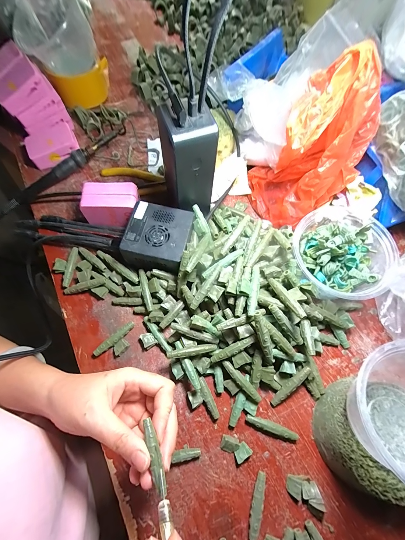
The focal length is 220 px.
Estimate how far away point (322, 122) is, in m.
0.214
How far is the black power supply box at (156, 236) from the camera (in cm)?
27.6
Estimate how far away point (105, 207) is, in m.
0.278
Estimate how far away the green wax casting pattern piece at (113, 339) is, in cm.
26.8
